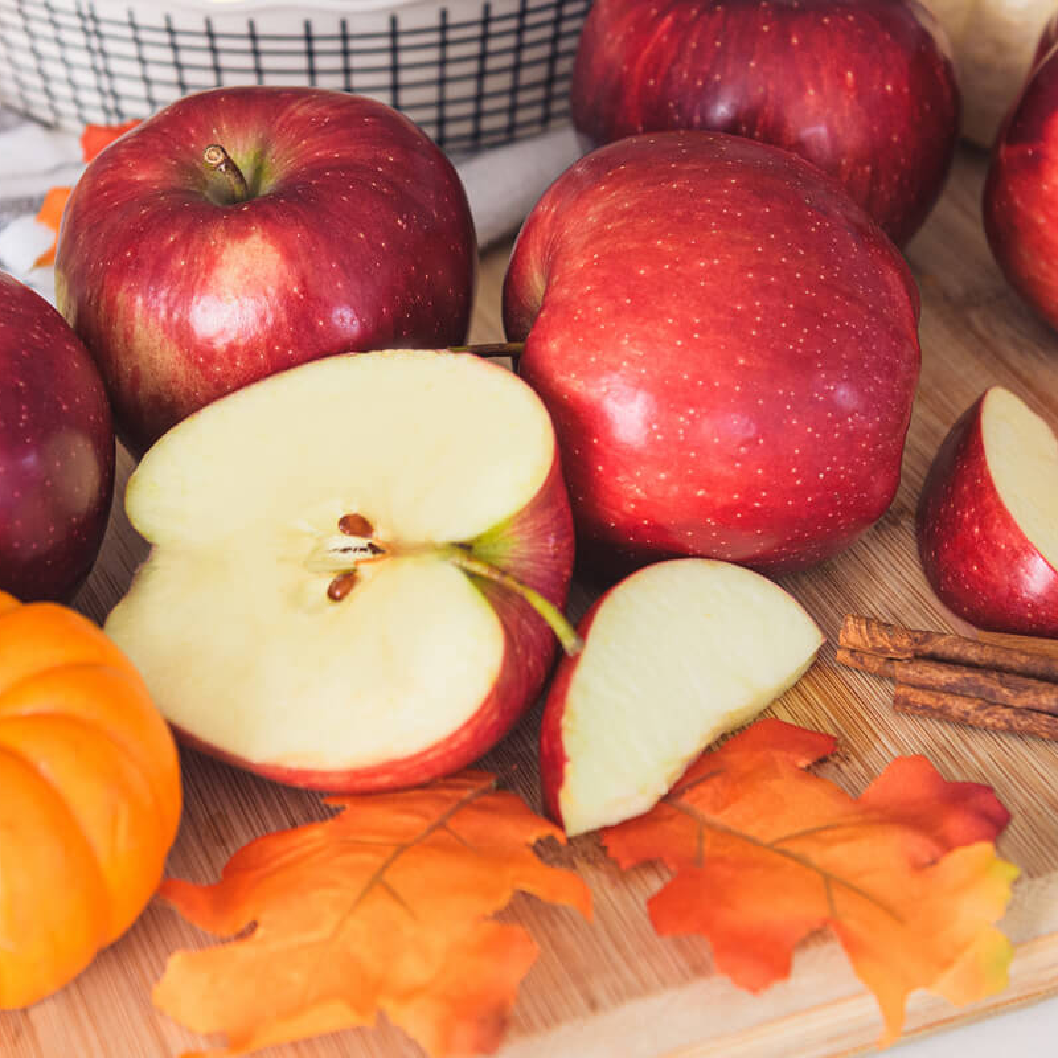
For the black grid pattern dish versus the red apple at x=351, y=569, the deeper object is the black grid pattern dish.
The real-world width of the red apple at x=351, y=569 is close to 0.073 metres.
